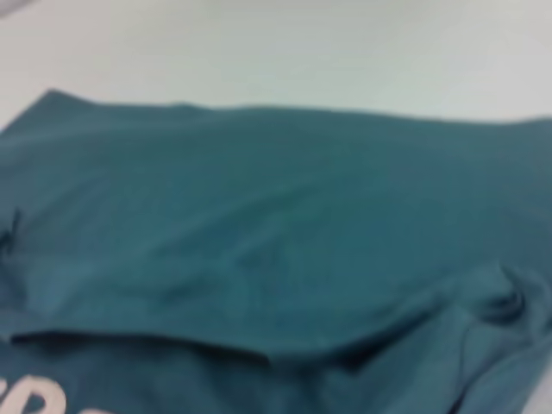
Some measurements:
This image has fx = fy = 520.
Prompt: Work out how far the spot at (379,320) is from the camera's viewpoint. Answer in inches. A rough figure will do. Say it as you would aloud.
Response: Thirteen inches

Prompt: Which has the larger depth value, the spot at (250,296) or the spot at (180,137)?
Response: The spot at (180,137)

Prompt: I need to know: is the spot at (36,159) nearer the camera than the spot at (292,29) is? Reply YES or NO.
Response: YES

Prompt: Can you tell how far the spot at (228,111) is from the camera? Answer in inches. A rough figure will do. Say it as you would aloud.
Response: Twenty inches

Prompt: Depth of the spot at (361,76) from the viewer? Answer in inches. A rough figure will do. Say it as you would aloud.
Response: Twenty-two inches

